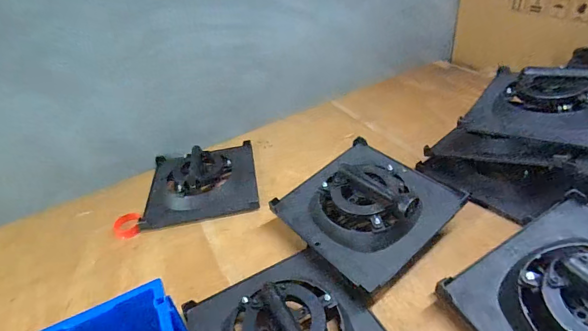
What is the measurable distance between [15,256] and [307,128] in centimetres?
85.7

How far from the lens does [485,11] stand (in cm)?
130.9

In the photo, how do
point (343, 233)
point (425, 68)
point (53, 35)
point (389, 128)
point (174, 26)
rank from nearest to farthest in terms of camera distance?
point (343, 233), point (53, 35), point (174, 26), point (389, 128), point (425, 68)

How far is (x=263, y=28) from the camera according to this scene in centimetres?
111.1

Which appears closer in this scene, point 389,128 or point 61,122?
point 61,122

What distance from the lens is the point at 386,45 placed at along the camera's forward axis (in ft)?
4.339

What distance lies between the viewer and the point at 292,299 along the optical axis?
0.584 m

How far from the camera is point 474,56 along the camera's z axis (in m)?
1.402

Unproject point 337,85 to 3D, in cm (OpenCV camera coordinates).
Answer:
(15.9, -29.3, 127.1)

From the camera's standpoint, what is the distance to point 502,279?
57.0 cm

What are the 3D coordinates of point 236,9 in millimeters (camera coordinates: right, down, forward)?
(-176, -473, 1052)

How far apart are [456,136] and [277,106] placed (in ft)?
1.990

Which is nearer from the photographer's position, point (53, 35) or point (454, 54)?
point (53, 35)

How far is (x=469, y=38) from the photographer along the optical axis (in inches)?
54.85

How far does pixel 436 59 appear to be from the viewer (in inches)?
57.62

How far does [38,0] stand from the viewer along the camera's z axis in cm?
76.6

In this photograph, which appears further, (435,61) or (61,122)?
(435,61)

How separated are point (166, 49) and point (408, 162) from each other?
743 millimetres

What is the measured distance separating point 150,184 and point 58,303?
36.4cm

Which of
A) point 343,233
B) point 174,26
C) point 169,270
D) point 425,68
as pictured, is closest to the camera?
point 343,233

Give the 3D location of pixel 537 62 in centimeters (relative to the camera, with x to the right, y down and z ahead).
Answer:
(85.1, -36.1, 120.9)

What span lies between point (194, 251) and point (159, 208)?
0.181 meters

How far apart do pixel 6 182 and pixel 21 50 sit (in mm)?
321
